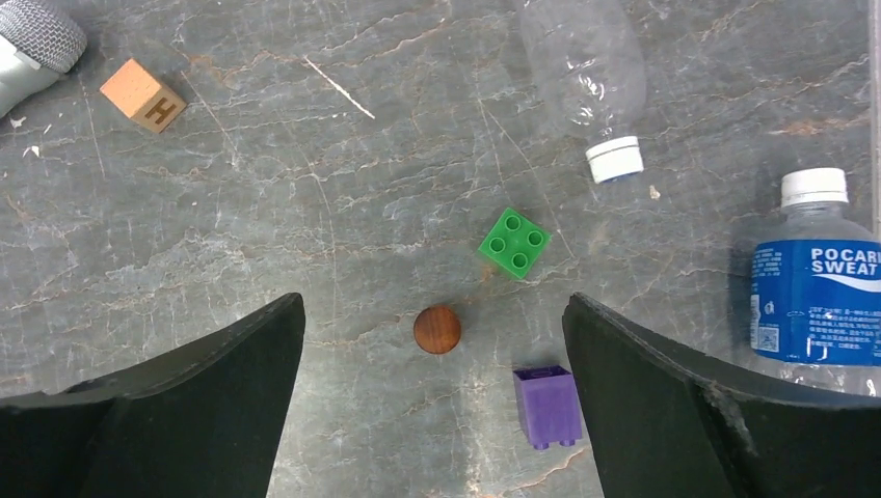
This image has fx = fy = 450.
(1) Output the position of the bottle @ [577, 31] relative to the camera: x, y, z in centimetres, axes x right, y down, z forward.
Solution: (8.3, -13.1, 26.7)
